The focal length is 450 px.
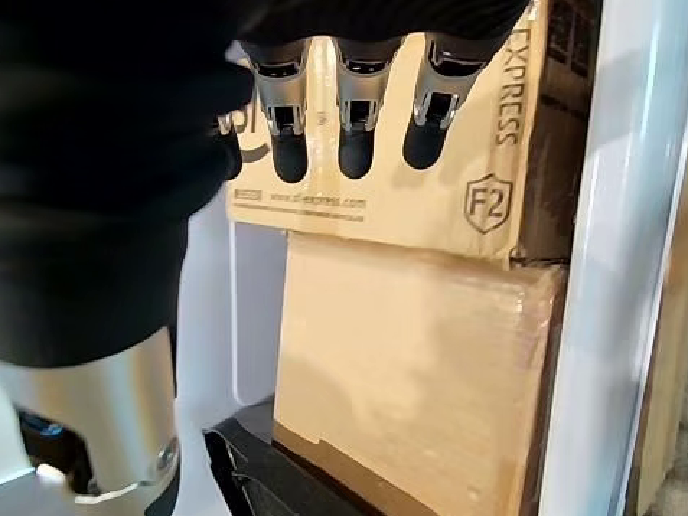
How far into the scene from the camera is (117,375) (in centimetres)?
6.2

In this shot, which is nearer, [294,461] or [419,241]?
[419,241]

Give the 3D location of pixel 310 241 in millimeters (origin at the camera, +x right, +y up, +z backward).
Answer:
(-28, 14, -381)

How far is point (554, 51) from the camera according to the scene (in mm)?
223

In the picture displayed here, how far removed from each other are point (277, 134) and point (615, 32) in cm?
11.5

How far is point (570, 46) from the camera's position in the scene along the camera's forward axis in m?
0.234

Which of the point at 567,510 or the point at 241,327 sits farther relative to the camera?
the point at 241,327

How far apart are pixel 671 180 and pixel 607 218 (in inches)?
0.92

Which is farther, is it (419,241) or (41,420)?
(419,241)

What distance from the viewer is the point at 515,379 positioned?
266 mm

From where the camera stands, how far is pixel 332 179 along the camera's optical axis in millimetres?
299

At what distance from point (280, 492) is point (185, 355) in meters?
0.184

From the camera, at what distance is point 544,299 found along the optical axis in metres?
0.261

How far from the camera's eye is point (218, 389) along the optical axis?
0.500m

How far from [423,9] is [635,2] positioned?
0.108 metres

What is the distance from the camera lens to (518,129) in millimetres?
220

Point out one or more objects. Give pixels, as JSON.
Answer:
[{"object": "smaller carton", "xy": [380, 182]}]

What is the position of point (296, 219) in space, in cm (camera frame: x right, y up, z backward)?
(-3.5, 2.8, -33.1)
